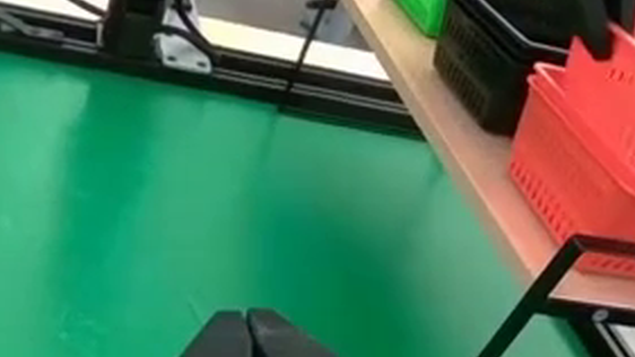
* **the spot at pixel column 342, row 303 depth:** 54 cm
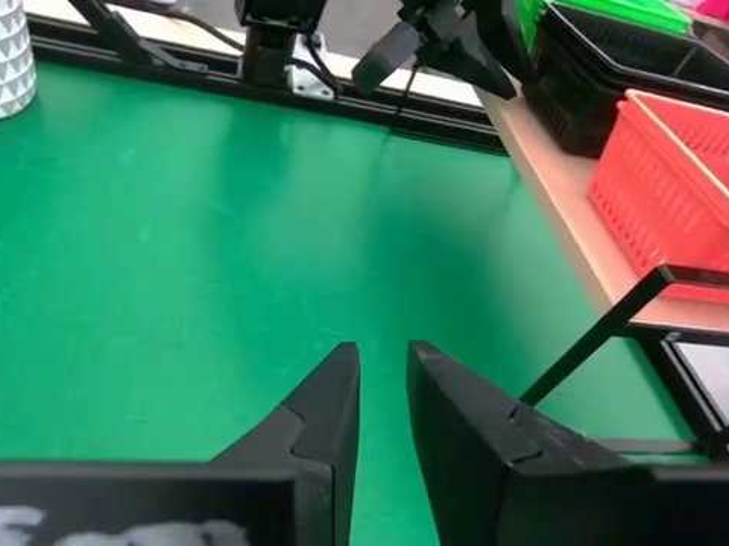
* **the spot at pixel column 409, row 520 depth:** 29 cm
